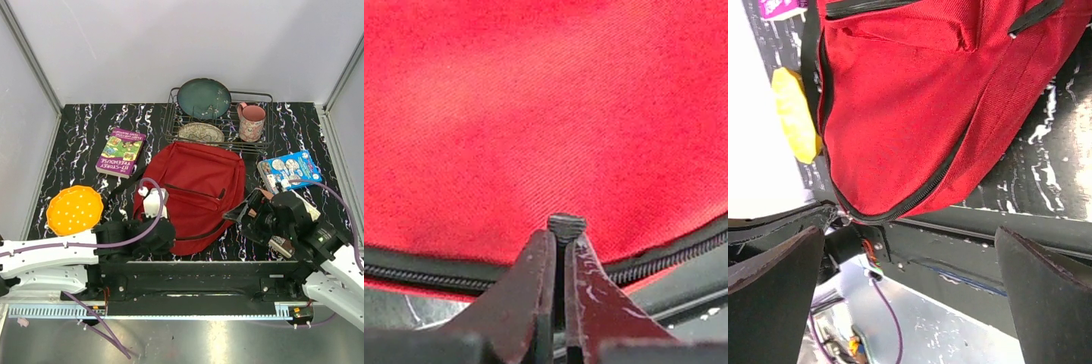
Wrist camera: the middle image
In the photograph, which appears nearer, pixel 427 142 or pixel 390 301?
pixel 427 142

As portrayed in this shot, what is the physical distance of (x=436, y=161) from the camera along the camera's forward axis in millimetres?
204

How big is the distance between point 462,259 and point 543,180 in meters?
0.04

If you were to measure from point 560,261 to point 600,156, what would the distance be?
8.8 centimetres

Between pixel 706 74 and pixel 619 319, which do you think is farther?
pixel 706 74

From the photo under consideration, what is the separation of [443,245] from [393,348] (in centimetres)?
16.6

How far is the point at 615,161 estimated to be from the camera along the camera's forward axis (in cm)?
21.5

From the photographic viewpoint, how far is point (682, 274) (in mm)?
319

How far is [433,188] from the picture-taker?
0.20 m

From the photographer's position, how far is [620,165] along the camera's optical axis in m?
0.21

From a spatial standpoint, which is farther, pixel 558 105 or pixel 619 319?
pixel 558 105

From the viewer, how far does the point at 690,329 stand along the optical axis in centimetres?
30.7

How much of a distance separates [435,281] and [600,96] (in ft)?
0.33

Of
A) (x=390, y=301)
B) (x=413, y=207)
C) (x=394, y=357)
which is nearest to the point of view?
(x=394, y=357)

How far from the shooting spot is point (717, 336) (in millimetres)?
314

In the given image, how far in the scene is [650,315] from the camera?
0.09 metres

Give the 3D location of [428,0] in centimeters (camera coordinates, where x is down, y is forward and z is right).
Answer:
(-7.4, 21.8, -4.8)

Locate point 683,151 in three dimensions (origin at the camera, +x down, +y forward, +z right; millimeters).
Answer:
(-12, 218, 57)

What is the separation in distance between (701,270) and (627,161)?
0.14 meters

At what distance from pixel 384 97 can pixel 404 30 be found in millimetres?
30

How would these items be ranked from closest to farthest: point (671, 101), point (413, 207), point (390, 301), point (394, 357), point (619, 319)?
point (394, 357)
point (619, 319)
point (413, 207)
point (671, 101)
point (390, 301)

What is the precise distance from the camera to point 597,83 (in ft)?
0.74

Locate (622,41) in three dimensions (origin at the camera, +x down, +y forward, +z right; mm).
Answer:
(-62, 235, 34)
